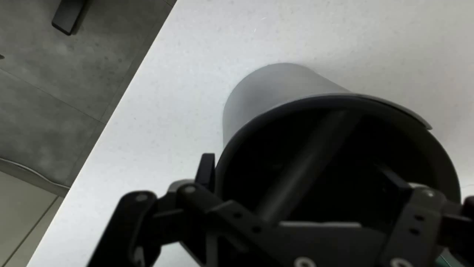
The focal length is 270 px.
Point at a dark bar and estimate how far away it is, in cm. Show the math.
Pixel: (290, 187)
Opposite edges: (295, 155), (320, 174)
Apparent size = √((320 − 295)² + (174 − 155)²) = 31 px
Actual size ≈ 2.3 cm
Distance from the camera = focal length × actual size ÷ apparent size = 270 × 2.3 ÷ 31 = 20.0 cm
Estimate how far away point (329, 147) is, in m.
0.198
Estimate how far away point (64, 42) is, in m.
1.126
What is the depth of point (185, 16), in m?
0.298
